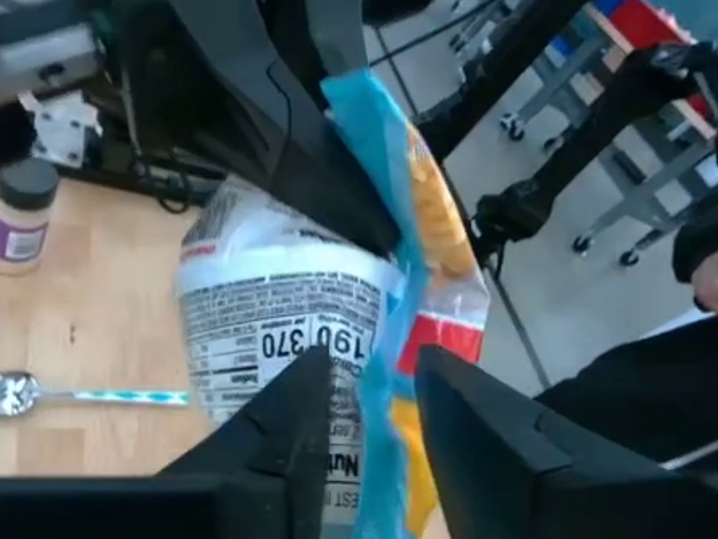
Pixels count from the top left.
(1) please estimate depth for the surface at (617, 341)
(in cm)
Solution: 308.6 cm
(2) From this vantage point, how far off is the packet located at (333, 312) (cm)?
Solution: 12.2 cm
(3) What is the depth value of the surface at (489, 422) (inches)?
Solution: 2.9 in
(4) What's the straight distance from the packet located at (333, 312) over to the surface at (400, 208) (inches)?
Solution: 1.1 in
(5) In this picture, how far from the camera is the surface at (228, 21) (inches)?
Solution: 4.6 in
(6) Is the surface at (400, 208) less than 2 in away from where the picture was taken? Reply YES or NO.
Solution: NO
